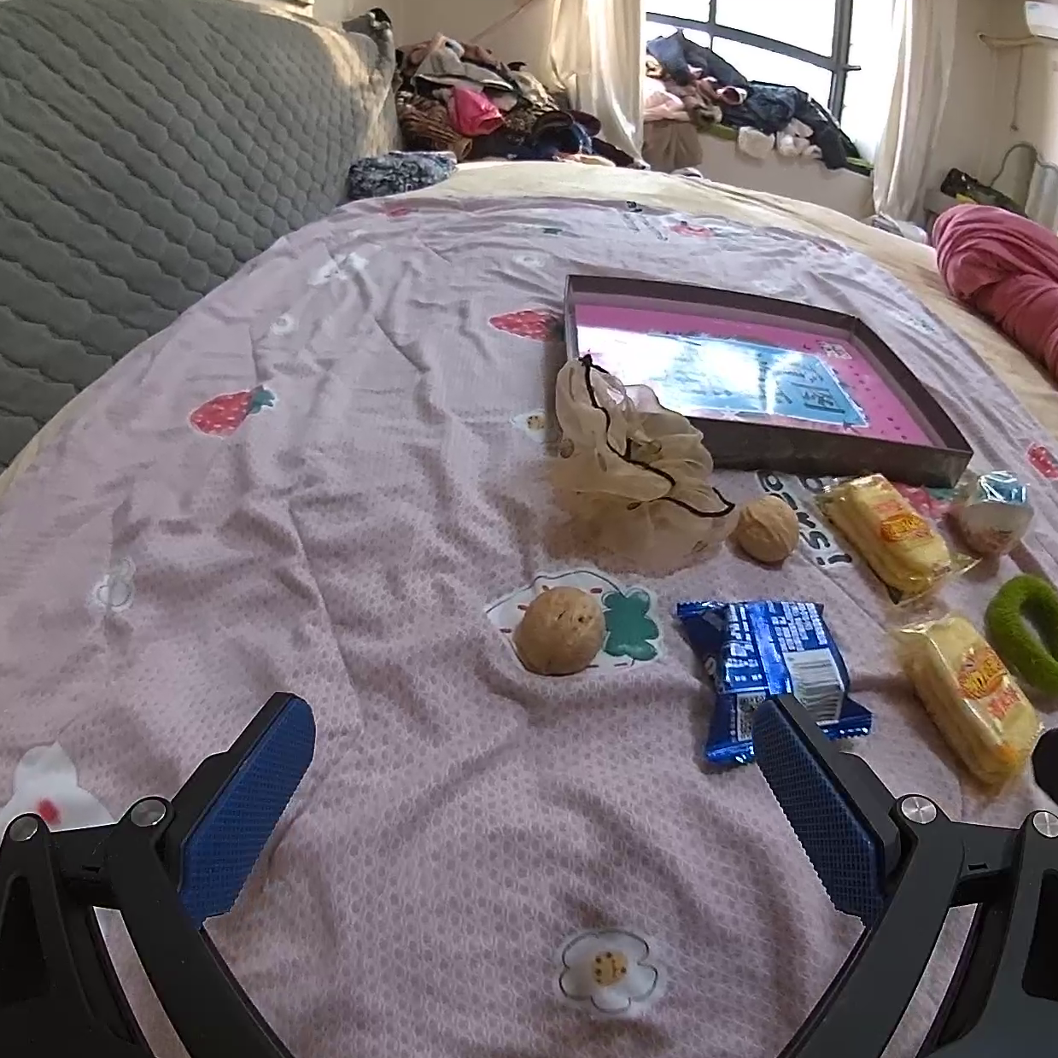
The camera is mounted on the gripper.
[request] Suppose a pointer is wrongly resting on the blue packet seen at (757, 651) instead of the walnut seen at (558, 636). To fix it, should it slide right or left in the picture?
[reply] Left
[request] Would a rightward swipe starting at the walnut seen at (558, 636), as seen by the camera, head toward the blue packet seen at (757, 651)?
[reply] Yes
